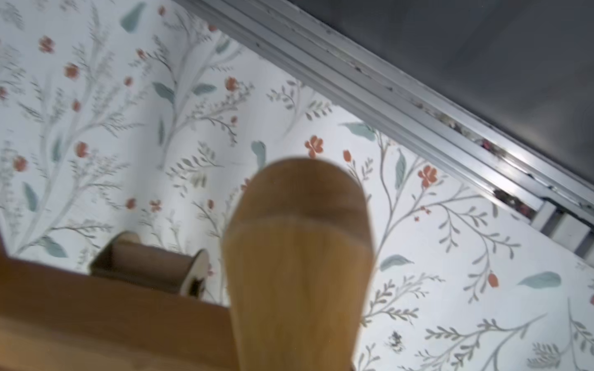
Operator: Work out which of the point at (143, 156) and the point at (508, 215) is closer to the camera. Tell me briefly.
Robot: The point at (508, 215), I think.
Operator: What's the camera's distance to the point at (59, 243)? Tell me briefly.
Robot: Estimated at 279 mm.
Operator: What depth does the camera see the point at (195, 124) at? Tell me briefly.
Robot: About 262 mm.
Operator: what is distance between the point at (508, 215) and the point at (371, 132)
Tell me briefly.
Robot: Close to 124 mm.
Operator: what is distance of the point at (376, 152) to the camera
Tell me briefly.
Robot: I'd say 236 mm.
